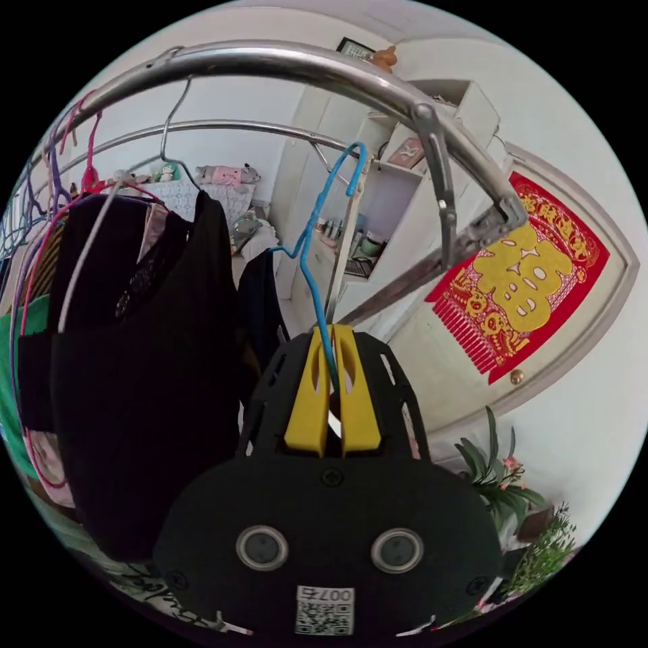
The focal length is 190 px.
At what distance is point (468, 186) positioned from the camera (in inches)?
24.74

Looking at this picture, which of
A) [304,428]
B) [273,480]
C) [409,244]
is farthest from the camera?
[409,244]

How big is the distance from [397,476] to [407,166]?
107.7cm

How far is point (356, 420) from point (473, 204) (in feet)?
3.86

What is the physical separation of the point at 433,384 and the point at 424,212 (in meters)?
1.01

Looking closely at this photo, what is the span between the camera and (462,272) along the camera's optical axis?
2.835ft

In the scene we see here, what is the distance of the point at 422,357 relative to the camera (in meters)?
1.17

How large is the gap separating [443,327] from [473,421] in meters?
0.59

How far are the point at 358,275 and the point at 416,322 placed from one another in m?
0.54

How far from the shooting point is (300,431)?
0.06 meters

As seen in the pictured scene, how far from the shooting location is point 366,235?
1146mm

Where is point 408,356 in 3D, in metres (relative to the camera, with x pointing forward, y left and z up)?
(1.278, -0.596, -0.193)

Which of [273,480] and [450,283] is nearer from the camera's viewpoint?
[273,480]

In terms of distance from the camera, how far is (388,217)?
38.97 inches

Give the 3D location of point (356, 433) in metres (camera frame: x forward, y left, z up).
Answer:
(0.060, -0.011, -0.037)

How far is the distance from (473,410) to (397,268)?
94.1 centimetres

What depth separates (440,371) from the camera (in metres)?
1.05

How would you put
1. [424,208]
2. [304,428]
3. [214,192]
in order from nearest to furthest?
[304,428], [424,208], [214,192]

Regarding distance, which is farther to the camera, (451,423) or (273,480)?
(451,423)

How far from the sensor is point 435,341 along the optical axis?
3.503 ft

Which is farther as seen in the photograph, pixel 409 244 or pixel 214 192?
pixel 214 192

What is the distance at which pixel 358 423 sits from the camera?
2.49 inches

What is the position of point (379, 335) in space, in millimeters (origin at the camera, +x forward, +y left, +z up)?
(1412, -416, -45)
